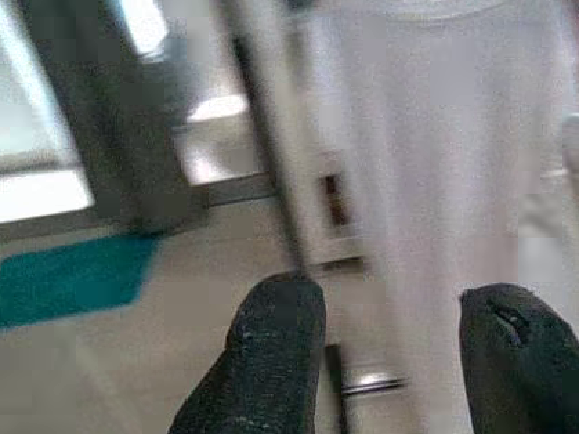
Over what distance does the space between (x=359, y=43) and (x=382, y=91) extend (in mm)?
61

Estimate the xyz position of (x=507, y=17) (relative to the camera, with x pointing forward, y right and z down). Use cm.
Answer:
(51.1, 20.2, -18.4)

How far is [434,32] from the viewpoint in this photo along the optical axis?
1.889 feet

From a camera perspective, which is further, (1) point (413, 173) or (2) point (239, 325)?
(1) point (413, 173)

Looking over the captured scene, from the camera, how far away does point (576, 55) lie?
18.94 inches

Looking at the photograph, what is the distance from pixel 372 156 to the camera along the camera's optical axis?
2.430ft

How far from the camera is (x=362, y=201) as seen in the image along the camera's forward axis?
79.5 centimetres

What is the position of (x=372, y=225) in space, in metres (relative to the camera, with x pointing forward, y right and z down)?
(0.799, 0.120, 0.013)

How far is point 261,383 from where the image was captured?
0.065 m

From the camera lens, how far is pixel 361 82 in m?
0.699

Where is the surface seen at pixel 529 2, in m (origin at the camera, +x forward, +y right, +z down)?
(0.492, 0.214, -0.192)

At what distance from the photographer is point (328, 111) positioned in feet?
2.506

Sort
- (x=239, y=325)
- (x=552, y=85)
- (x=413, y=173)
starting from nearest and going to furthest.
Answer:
(x=239, y=325) → (x=552, y=85) → (x=413, y=173)

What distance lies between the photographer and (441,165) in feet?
2.151

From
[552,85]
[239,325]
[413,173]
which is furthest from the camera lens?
[413,173]

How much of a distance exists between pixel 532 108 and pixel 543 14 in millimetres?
86

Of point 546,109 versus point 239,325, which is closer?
point 239,325

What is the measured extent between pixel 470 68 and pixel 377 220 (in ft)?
0.902

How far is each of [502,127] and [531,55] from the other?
0.081 meters

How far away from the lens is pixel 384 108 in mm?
688

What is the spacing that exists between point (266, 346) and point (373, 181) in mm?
699

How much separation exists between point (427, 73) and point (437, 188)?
0.141 m
